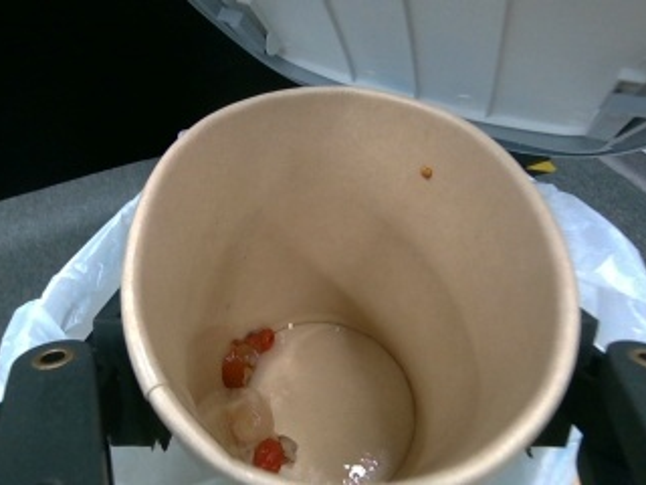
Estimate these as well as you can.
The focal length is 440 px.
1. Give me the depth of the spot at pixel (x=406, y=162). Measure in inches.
4.2 in
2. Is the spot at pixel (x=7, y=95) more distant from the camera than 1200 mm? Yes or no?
no
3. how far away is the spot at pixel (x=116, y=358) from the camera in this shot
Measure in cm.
7.1 cm
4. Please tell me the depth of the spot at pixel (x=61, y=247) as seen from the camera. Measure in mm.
1260 mm
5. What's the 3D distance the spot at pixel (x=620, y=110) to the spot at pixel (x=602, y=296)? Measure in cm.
6.7 cm
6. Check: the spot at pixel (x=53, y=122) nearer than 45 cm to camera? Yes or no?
no
